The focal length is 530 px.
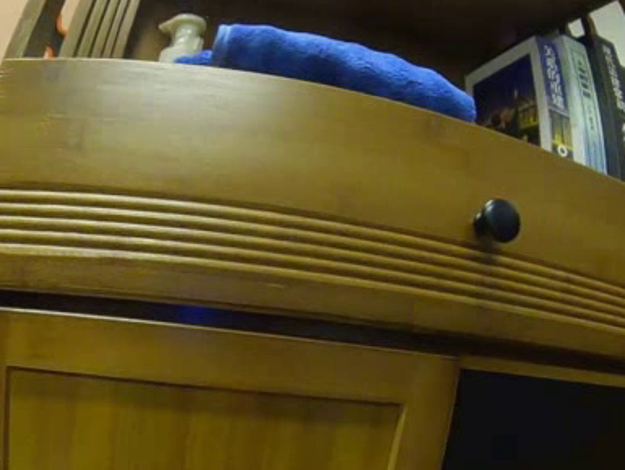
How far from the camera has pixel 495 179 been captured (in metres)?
0.29

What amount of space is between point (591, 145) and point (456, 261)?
34.7 cm

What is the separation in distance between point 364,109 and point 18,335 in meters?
0.22

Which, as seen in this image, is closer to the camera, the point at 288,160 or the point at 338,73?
the point at 288,160

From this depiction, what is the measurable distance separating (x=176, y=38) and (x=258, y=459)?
47.8cm

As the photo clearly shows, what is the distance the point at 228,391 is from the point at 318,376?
0.05 meters

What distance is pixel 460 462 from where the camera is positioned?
0.57 meters

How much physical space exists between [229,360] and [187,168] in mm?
108

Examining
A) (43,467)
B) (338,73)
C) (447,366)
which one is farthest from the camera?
(338,73)

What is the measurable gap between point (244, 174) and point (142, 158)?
0.05 meters

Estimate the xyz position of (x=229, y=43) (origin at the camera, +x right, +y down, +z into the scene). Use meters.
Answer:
(-0.045, -0.138, 0.302)

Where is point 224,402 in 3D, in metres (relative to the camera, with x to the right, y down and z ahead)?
(-0.043, 0.093, 0.240)

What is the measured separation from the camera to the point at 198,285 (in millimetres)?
235

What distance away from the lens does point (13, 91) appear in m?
0.23

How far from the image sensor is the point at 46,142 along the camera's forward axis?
0.759 feet

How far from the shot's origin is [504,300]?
0.899 feet

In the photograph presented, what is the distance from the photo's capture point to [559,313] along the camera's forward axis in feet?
0.93

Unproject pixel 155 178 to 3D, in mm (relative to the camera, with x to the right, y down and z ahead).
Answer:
(-73, -33, 241)

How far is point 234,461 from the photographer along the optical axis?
237 mm

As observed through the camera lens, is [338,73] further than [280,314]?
Yes

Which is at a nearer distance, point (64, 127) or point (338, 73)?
point (64, 127)

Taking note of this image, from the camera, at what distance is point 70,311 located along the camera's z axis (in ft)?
0.74

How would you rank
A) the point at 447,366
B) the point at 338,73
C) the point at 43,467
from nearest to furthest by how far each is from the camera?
1. the point at 43,467
2. the point at 447,366
3. the point at 338,73
